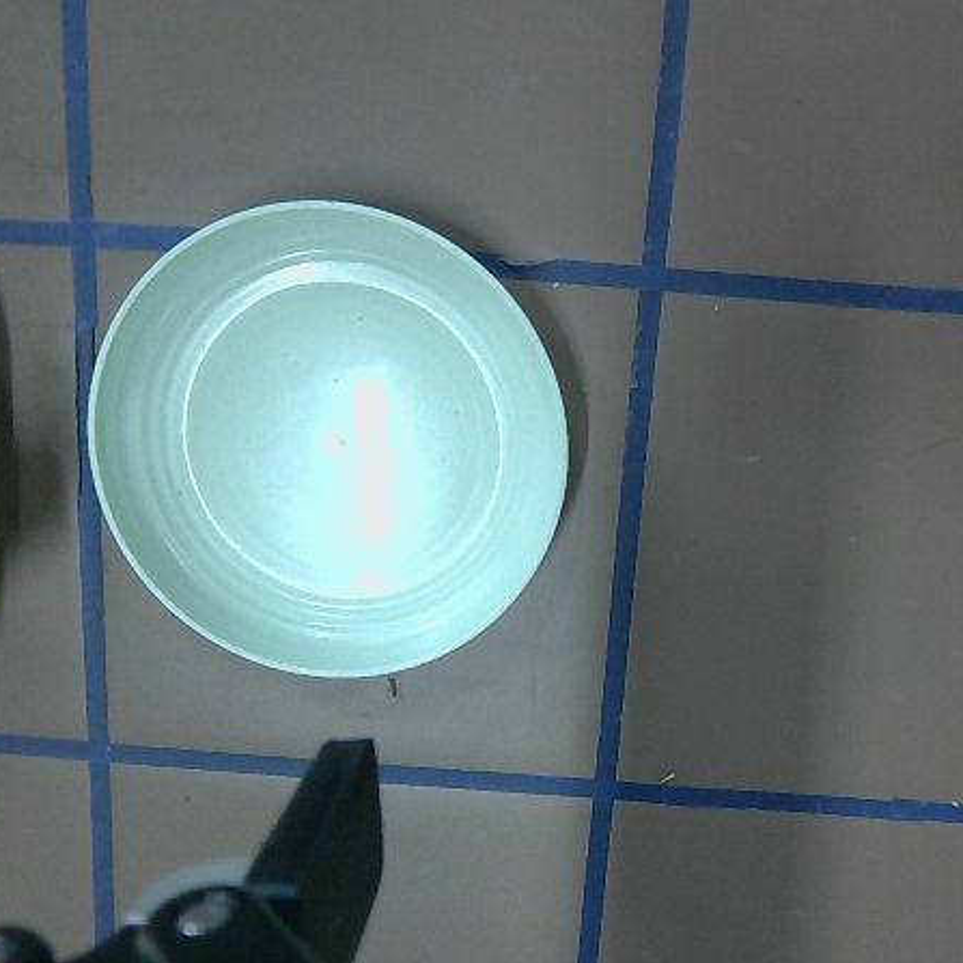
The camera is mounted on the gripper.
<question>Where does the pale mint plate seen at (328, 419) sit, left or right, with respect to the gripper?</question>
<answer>left</answer>
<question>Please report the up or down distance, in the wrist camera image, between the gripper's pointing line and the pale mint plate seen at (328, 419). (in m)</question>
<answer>up: 0.022</answer>
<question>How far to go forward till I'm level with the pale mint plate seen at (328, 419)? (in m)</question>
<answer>0.281</answer>
